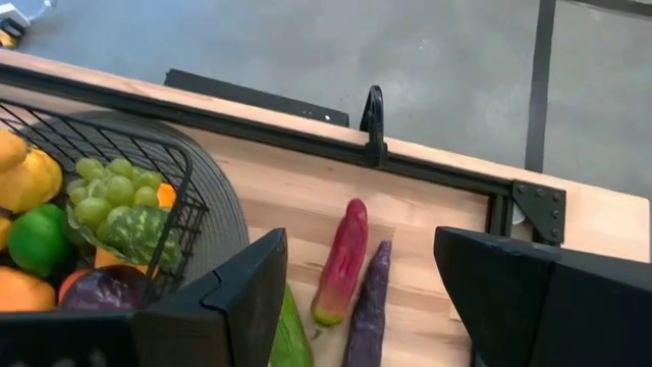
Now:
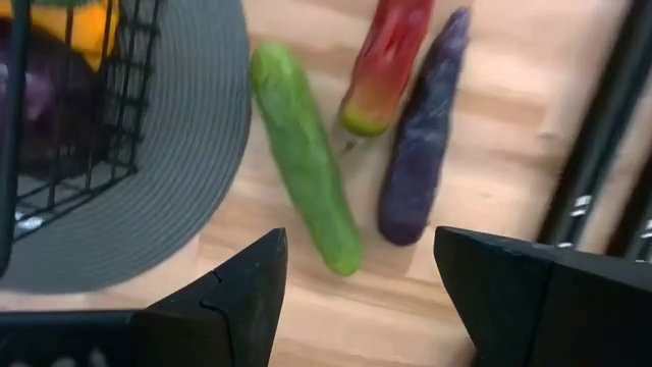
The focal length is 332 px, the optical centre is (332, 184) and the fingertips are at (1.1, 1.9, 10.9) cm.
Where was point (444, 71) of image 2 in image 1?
[378, 281]
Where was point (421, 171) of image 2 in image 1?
[368, 351]
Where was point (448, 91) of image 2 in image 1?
[382, 293]
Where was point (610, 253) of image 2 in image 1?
out of view
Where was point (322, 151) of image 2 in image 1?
[299, 339]
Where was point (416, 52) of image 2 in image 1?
[360, 267]
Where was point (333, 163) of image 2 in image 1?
[307, 348]
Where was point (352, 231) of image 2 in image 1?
out of view
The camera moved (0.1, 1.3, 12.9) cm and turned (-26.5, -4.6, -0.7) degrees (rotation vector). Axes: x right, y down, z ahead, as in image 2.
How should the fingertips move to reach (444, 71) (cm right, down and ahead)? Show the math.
Match in image 1: (378, 281)
Lens distortion: small
With the camera's turn undone = (378, 281) rotated by (26.5, 4.6, 0.7) degrees = (404, 125)
Disparity in y = 125 - 71 = 54 px
Pixels from centre = 125 - 184 = -59 px
Depth = (focal length * move down - pixels from centre * move ahead) / disparity = (332 * 1.3 - (-59) * 12.9) / 54 = (431.6 - (-761.1)) / 54 = 1192.7 / 54 = 22.1 cm
Right of the camera = (x - centre x) * depth / focal length = (444 - 332) * 22.1 / 332 = 7.5 cm
Down from the camera = (y - centre y) * depth / focal length = (71 - 184) * 22.1 / 332 = -7.5 cm
Offset = (right, down, depth) - fingertips = (7.5, -7.5, 22.1) - (1.1, 1.9, 10.9) = (6.4, -9.4, 11.2) cm
Between the fingers? no
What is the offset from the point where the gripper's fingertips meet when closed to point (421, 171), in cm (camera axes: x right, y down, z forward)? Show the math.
Match in image 1: (368, 351)
Lens distortion: small
With the camera's turn undone = (368, 351) rotated by (26.5, 4.6, 0.7) degrees = (389, 186)
Disparity in x = 389 - 421 = -32 px
Pixels from centre = 389 - 332 = 57 px
Depth = (focal length * move right - pixels from centre * move ahead) / disparity = (332 * 0.1 - 57 * 12.9) / (-32) = (33.2 - 735.3) / (-32) = -702.1 / (-32) = 21.9 cm
Right of the camera = (x - centre x) * depth / focal length = (421 - 332) * 21.9 / 332 = 5.9 cm
Down from the camera = (y - centre y) * depth / focal length = (171 - 184) * 21.9 / 332 = -0.9 cm
Offset = (right, down, depth) - fingertips = (5.9, -0.9, 21.9) - (1.1, 1.9, 10.9) = (4.8, -2.8, 11.0) cm
Between the fingers? no
